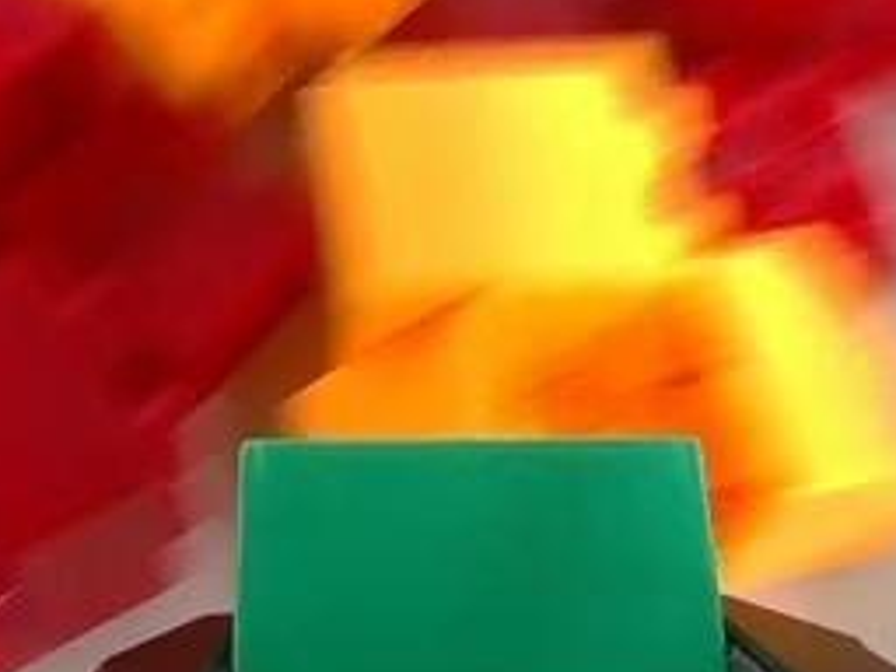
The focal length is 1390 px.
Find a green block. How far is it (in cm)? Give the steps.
Pixel: (432, 572)
Endpoints: (239, 575), (715, 575)
Apparent span = 715 − 239 = 476 px
True span ≈ 3.1 cm
Depth = focal length × true span / apparent span = 1390 × 3.1 / 476 = 9.1 cm
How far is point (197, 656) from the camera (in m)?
0.088
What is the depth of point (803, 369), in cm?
15.6
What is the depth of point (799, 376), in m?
0.156
